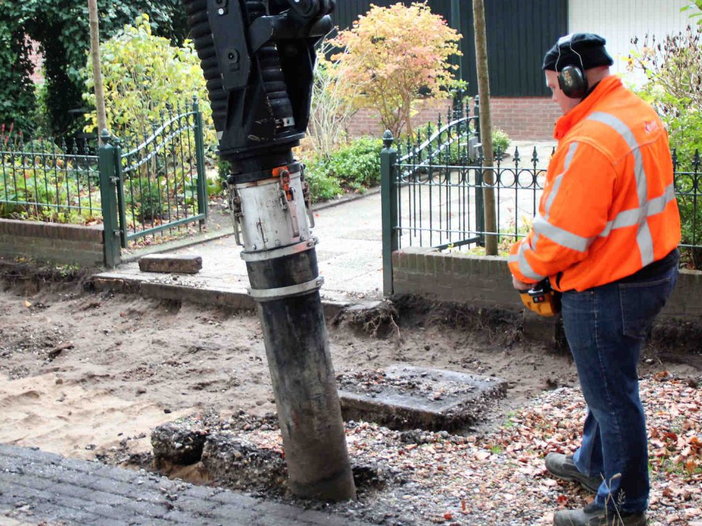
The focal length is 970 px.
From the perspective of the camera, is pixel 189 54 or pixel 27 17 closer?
pixel 189 54

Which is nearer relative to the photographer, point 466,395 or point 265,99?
point 265,99

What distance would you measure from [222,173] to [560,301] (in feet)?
30.9

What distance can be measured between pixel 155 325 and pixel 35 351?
3.43 feet

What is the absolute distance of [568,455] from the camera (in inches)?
190

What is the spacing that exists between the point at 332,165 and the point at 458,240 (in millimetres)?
5843

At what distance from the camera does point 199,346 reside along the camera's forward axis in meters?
7.82

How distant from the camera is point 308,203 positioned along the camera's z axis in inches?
170

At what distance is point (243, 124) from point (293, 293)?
0.76 m

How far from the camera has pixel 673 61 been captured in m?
9.82

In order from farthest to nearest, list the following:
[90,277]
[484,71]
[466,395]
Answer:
[90,277]
[484,71]
[466,395]

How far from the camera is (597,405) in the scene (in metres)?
4.02

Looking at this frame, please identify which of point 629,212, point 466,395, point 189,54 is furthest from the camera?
point 189,54

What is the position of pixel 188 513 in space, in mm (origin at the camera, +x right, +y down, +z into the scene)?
(-735, 1133, 4378)

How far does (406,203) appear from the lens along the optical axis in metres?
12.4

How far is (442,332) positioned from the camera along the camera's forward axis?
7611 mm

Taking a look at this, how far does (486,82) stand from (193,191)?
5.32 meters

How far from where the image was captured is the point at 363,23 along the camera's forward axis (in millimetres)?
15921

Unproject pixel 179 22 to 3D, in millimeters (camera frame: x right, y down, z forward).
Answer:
(-3357, -4703, 18921)

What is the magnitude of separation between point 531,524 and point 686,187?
363 cm

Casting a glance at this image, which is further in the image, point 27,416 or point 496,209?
point 496,209

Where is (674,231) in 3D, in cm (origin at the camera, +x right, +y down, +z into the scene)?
(133, -13, 395)

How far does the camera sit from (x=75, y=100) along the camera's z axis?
1842 cm
